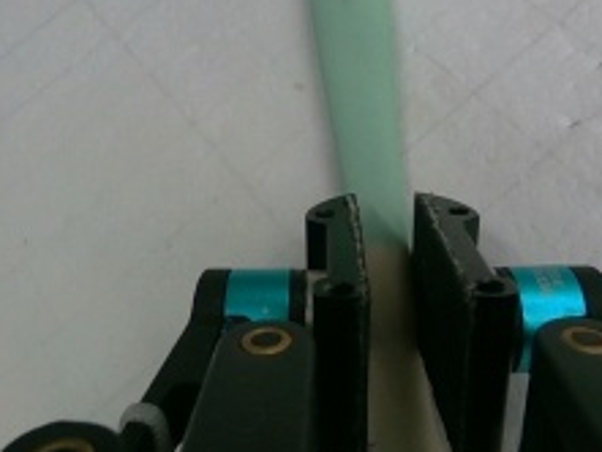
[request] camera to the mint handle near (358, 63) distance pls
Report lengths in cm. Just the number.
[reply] 12.9
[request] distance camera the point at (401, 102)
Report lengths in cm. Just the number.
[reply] 12.2
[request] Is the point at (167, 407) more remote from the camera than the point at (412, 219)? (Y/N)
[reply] N
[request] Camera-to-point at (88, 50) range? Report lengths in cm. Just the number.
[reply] 15.2
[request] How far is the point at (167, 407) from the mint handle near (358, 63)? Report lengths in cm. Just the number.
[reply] 8.7
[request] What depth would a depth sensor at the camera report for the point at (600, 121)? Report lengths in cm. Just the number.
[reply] 10.9
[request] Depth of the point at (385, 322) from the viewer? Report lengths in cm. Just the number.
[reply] 9.2
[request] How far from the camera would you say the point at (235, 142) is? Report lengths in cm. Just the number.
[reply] 13.0
